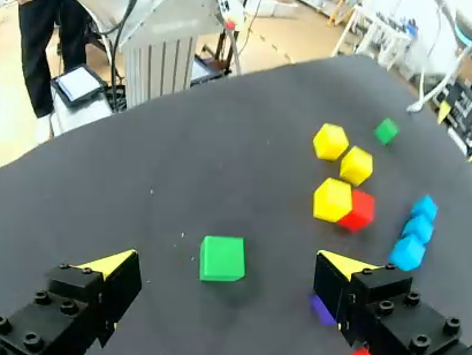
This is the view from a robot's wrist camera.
Query: Which way, rightward or leftward in the camera's view, must the red cube at (360, 217) be slid to knock into the green cube at (222, 252)? Return JSON.
Result: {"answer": "leftward"}
Query: Would the centre of the photo get closer to the blue cube at (409, 251) if the blue cube at (409, 251) were nudged slightly leftward? Return JSON.
Result: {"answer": "yes"}
Query: If someone pokes the left side of the red cube at (360, 217) from the camera's perspective, does it slide closer or farther with respect to the green cube at (222, 252)? Return JSON.
Result: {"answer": "farther"}
